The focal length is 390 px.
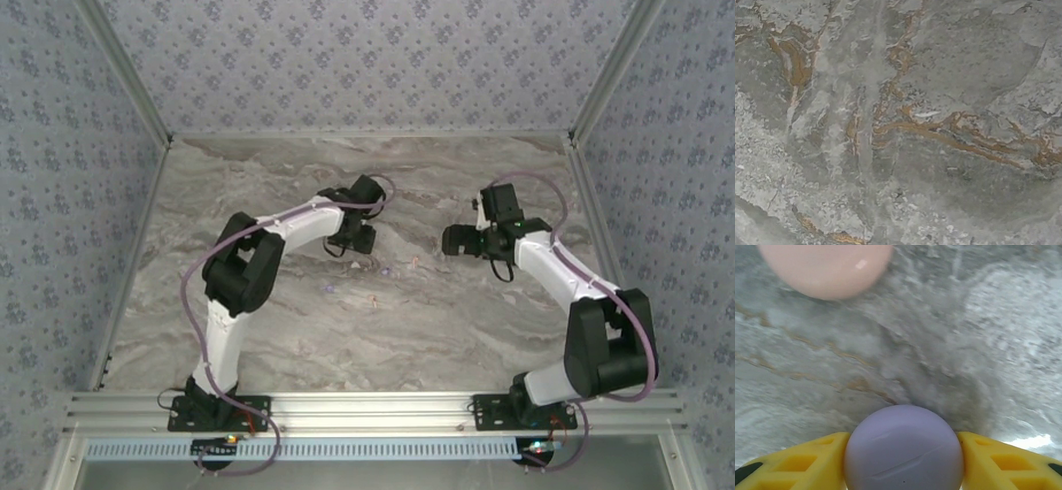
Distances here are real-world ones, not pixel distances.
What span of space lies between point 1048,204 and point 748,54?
154 millimetres

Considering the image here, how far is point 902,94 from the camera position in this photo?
17.5cm

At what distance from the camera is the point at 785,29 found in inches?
7.27

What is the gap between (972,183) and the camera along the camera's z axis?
0.559ft

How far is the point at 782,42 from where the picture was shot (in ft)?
0.607

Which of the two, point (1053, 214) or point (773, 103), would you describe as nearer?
point (1053, 214)

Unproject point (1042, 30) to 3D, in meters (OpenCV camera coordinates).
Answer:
(0.061, -0.039, 0.163)

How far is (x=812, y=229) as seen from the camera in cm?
18.5

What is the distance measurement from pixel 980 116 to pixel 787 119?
90 mm

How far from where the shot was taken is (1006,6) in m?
0.165

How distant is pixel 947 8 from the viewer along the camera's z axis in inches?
6.69

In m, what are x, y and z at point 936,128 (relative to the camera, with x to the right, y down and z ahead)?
(0.017, 0.003, 0.173)

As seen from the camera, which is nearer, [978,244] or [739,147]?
[978,244]

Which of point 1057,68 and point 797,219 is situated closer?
point 1057,68

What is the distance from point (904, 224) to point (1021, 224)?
51 millimetres

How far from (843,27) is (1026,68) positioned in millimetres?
84

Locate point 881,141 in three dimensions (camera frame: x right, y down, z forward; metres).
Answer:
(-0.008, 0.008, 0.177)

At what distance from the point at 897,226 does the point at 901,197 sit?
13mm

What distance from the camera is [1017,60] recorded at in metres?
0.165

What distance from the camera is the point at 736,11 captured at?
7.45 inches

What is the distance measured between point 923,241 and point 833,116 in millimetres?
69
